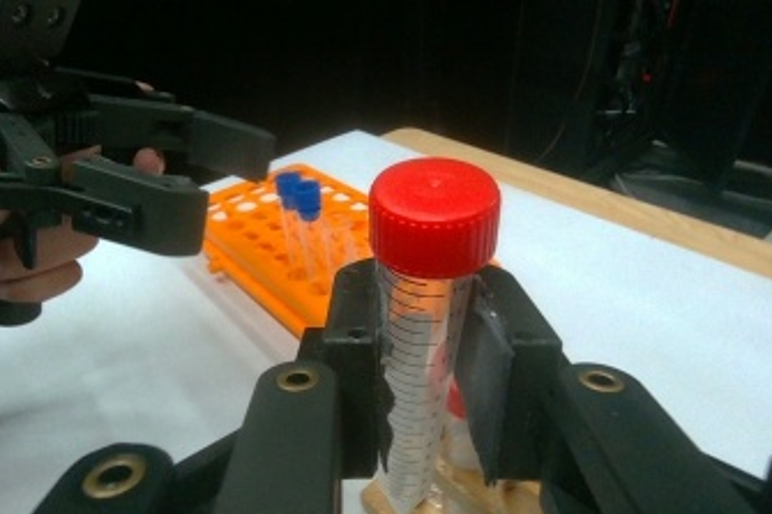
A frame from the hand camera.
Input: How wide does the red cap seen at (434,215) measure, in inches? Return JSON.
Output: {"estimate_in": 0.7}
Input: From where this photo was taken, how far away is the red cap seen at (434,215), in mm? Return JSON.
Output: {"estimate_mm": 64}
